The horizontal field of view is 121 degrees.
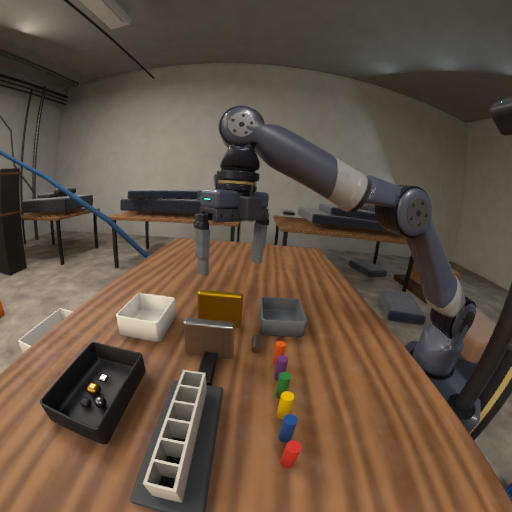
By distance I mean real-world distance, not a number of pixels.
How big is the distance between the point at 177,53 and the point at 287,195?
407.0cm

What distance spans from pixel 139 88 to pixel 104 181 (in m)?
2.467

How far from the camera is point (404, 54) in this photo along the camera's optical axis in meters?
2.710

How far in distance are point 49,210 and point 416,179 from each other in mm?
7769

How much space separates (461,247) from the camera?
16.787ft

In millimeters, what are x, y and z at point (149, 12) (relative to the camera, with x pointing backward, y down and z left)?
(-2160, -3871, 1693)

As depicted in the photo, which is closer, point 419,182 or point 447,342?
point 447,342

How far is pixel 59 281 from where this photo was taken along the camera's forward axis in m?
2.483

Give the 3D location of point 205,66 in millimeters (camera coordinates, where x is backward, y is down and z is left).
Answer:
(-4277, -4345, 1158)

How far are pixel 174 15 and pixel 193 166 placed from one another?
323.3cm

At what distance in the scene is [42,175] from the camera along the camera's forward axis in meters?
2.434

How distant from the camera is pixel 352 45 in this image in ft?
9.712

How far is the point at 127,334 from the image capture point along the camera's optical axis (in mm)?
523

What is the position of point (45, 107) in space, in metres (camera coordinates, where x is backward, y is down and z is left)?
(-3.742, -3.890, 5.514)

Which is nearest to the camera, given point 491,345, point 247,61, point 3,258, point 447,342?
point 491,345

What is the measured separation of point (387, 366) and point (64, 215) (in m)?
4.268

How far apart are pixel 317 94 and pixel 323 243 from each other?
3466 mm

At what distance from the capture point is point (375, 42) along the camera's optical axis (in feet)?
8.731

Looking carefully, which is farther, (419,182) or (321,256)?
(419,182)

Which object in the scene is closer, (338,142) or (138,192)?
(138,192)

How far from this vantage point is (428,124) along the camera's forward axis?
4.499 m

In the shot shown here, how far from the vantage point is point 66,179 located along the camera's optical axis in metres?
4.954

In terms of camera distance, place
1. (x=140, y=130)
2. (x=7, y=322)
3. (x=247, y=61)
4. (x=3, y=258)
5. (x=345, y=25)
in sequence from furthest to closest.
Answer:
(x=140, y=130)
(x=247, y=61)
(x=345, y=25)
(x=3, y=258)
(x=7, y=322)
